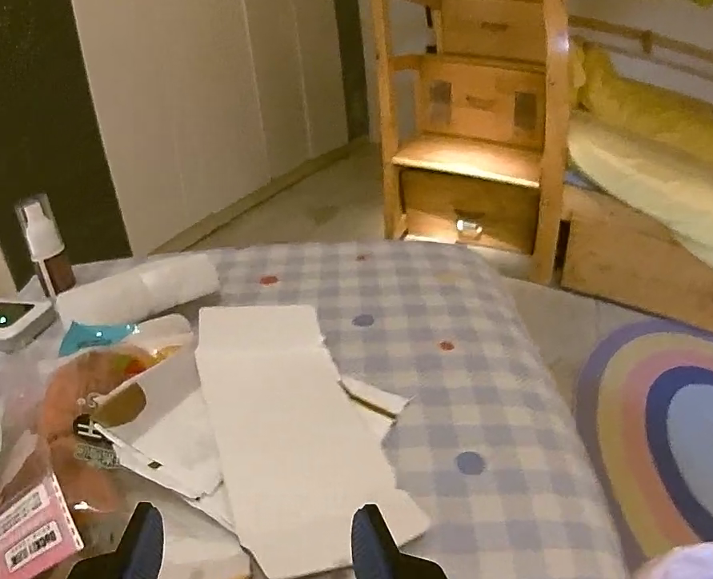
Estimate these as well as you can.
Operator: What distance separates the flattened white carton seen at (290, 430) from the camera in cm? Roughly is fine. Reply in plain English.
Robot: 23 centimetres or so.
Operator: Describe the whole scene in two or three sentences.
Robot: A table with a checked, dotted cover holds a flattened white carton, a white roll, a pump bottle and a clutter of packaging, with two dark gripper fingers at the bottom edge. Behind it are wooden steps with drawers beside a bed with yellow bedding. A rainbow-patterned rug lies on the floor to the right.
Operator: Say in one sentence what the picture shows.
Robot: The picture shows a gripper's view of a checked surface cluttered with packaging, in a room with a wooden bed and drawer steps.
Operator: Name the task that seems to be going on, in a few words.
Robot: Possibly clearing packaging off the table
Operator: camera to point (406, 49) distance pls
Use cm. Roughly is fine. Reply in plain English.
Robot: Roughly 248 centimetres.
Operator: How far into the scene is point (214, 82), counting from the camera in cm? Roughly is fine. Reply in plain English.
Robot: About 152 centimetres from the camera.
